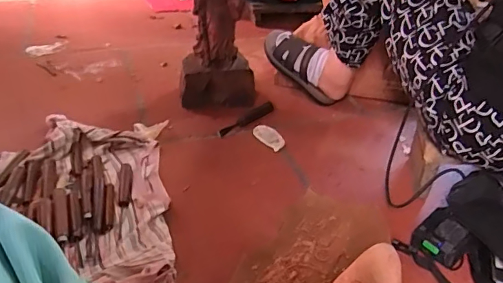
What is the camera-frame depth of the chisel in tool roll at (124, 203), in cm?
80.2
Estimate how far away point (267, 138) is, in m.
1.000
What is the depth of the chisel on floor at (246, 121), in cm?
105.8
